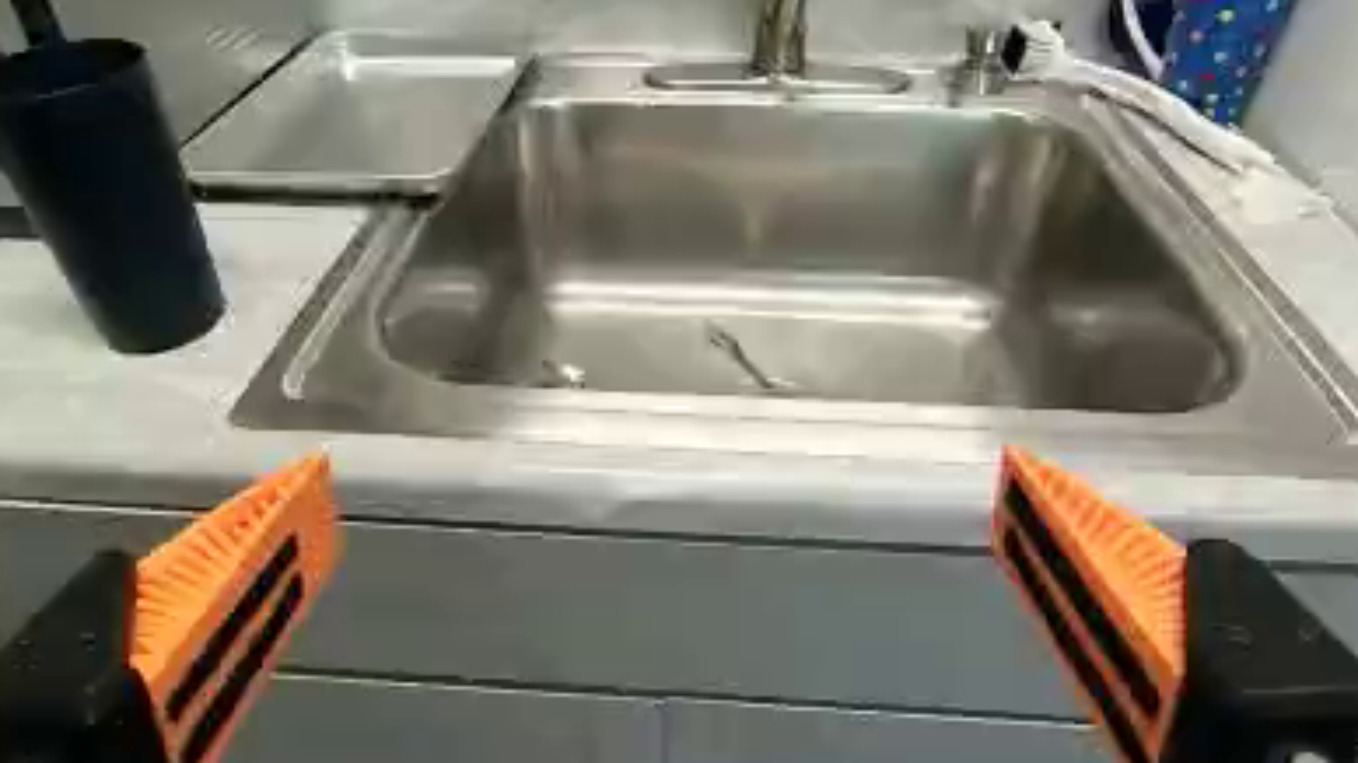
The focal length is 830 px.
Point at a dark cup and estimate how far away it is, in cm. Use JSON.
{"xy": [103, 208], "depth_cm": 41.3}
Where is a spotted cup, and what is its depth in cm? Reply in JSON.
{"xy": [1230, 33], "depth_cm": 64.0}
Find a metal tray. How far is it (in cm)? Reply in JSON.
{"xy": [365, 120], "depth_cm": 69.2}
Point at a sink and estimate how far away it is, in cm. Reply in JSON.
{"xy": [817, 435], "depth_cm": 41.9}
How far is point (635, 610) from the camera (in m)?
0.446
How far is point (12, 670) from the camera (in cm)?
10.6
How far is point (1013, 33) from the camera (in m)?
0.751
